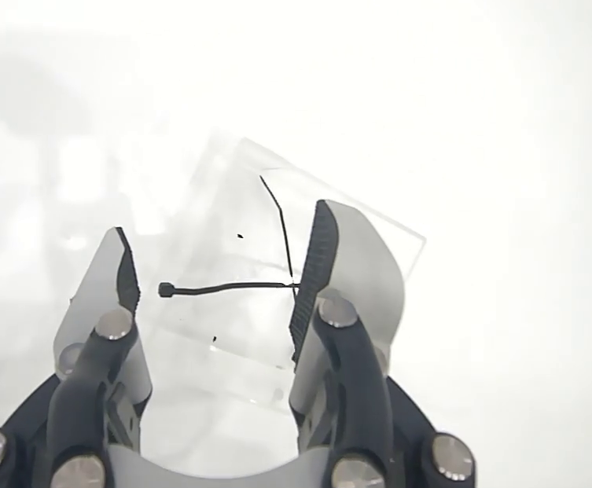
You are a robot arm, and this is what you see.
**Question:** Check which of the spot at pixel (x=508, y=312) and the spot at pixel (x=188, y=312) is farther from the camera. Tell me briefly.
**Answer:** It would be the spot at pixel (x=508, y=312).

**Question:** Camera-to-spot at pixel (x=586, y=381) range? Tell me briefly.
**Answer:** 32.9 cm, roughly.

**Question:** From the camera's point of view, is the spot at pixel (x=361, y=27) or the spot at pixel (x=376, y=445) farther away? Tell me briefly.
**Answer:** The farther one is the spot at pixel (x=361, y=27).

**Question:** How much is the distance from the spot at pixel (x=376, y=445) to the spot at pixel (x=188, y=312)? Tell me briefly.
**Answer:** roughly 13.3 cm

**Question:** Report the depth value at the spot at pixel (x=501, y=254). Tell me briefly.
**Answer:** Looks like 26.3 cm.

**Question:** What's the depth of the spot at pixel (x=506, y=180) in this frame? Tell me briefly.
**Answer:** Somewhere near 25.4 cm.

